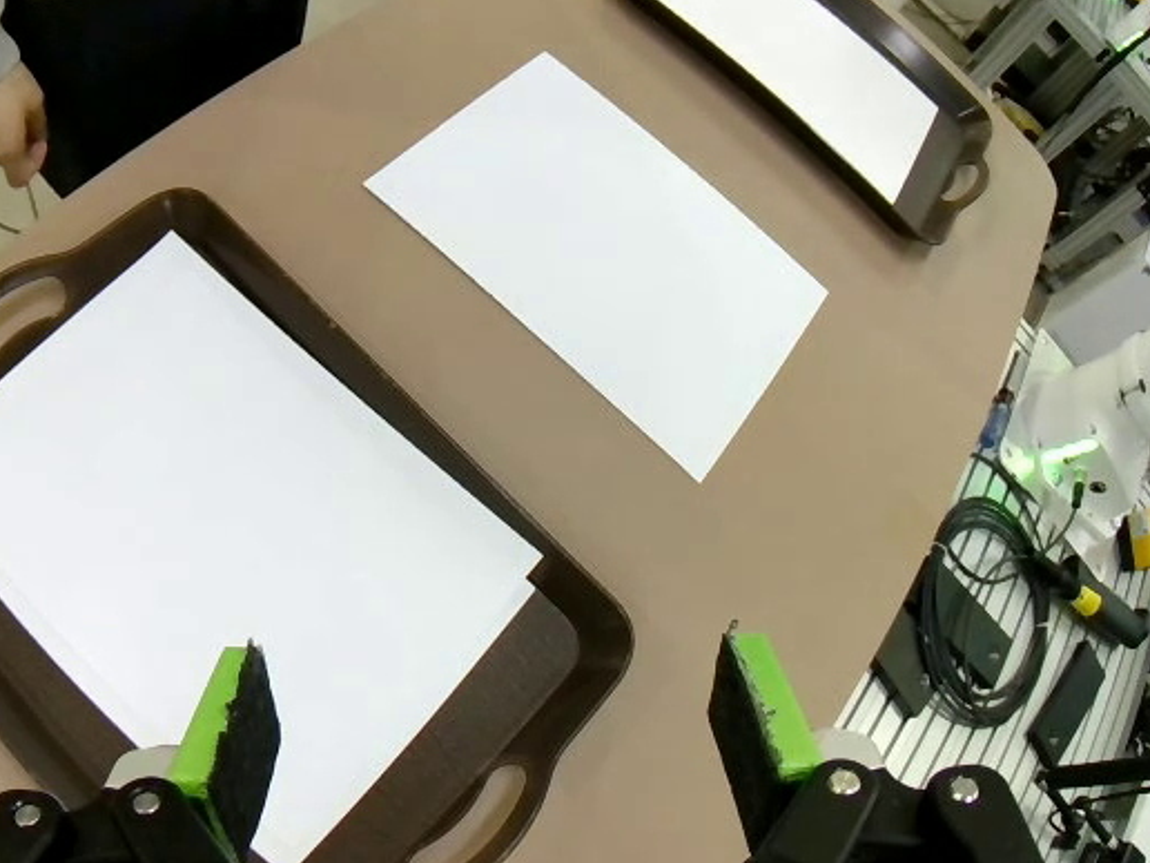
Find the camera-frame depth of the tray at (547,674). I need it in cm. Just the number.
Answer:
43.2
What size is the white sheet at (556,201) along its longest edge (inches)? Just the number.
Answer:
11.6
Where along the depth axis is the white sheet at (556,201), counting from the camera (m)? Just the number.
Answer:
0.553
